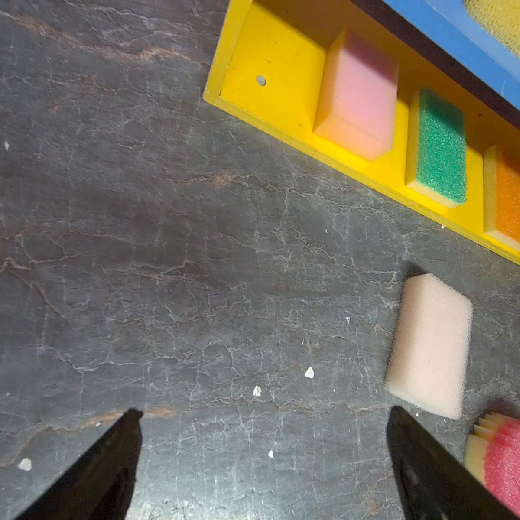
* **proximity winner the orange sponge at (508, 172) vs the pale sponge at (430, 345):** The pale sponge
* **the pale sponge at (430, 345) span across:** 8 centimeters
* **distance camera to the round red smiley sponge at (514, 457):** 27 centimeters
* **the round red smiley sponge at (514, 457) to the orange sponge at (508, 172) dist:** 31 centimeters
